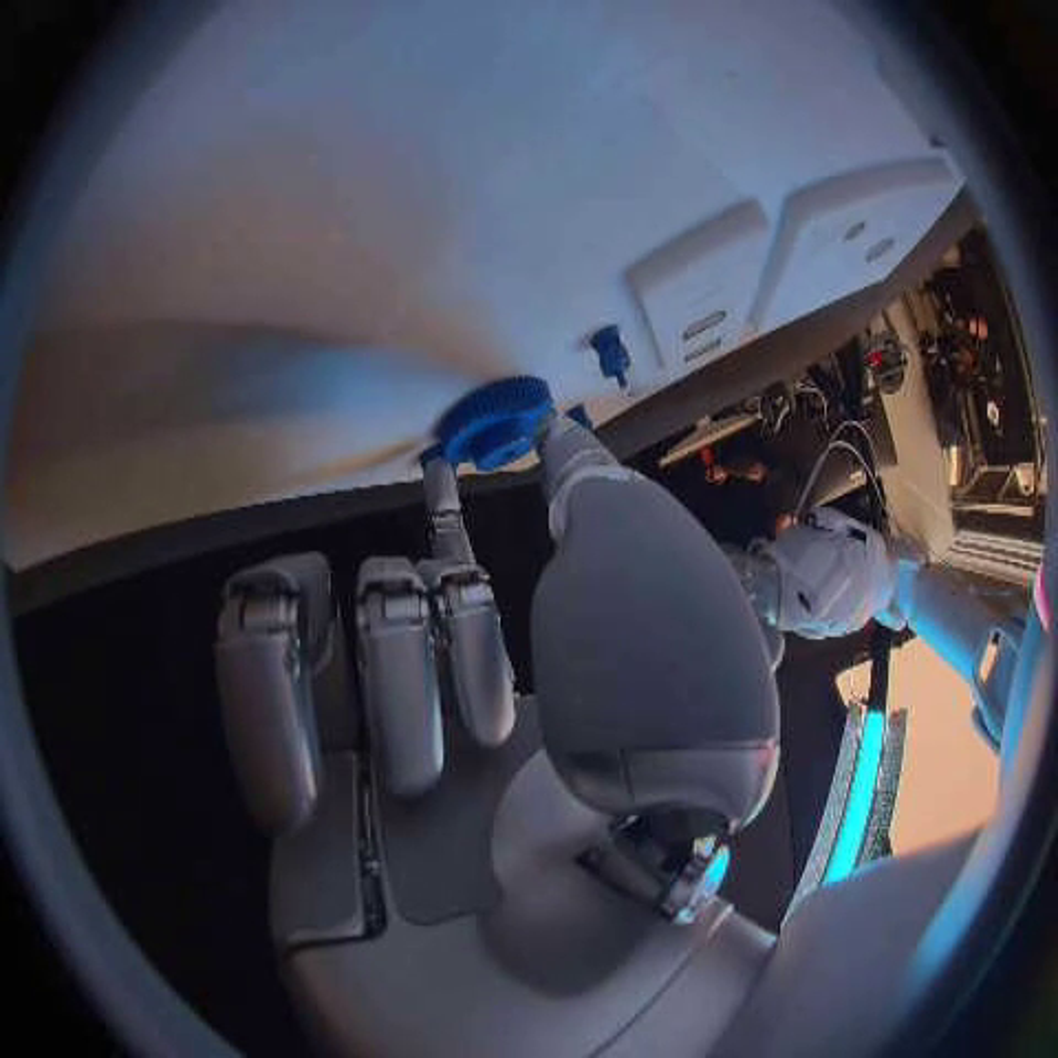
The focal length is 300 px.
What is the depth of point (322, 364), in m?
0.07
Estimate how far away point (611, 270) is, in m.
0.08
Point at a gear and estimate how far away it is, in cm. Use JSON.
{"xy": [494, 422], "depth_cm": 13.2}
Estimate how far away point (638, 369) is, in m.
0.17
